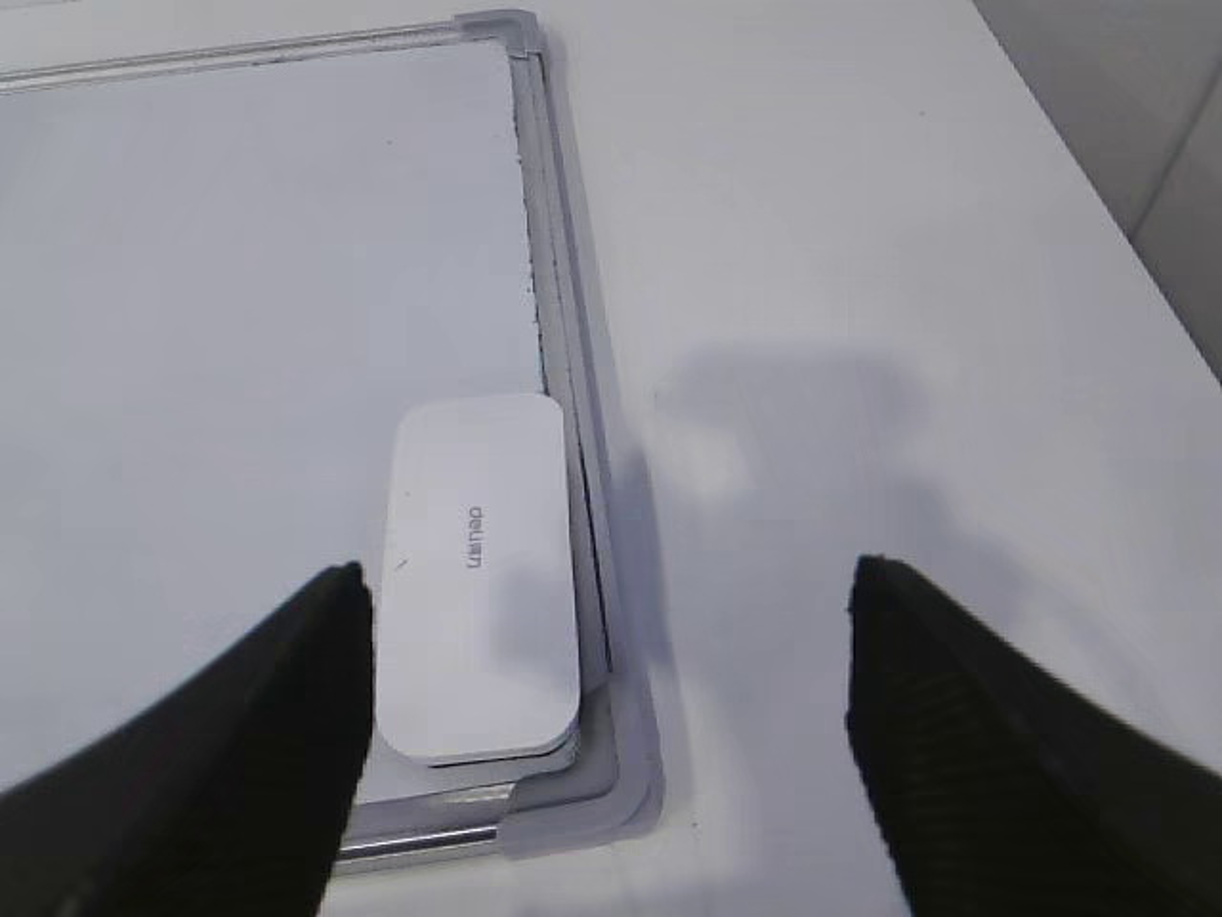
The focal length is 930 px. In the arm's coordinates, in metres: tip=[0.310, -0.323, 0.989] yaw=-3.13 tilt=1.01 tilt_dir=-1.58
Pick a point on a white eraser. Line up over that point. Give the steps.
White eraser: at (478, 574)
Spot straight below the gripper: (575, 863)
Offset right in the image ≈ -0.032 m
Offset up in the image ≈ 0.079 m
Image right, in the arm's axes = (cos(yaw), sin(yaw)) = (cos(-3.13), sin(-3.13)) = (-1.000, -0.012)
Image up, in the arm's axes = (-sin(yaw), cos(yaw)) = (0.012, -1.000)
Move = offset right × image right + offset up × image up = -0.032 × (-1.000, -0.012) + 0.079 × (0.012, -1.000) = (0.033, -0.079) m
Goal = tip + move = (0.310, -0.323) + (0.033, -0.079) = (0.343, -0.402) m
Distance to move = √(0.033² + (-0.079)²) = 0.086 m
Already lined up (within 0.02 m)? 0.086 ≥ 0.02, so no
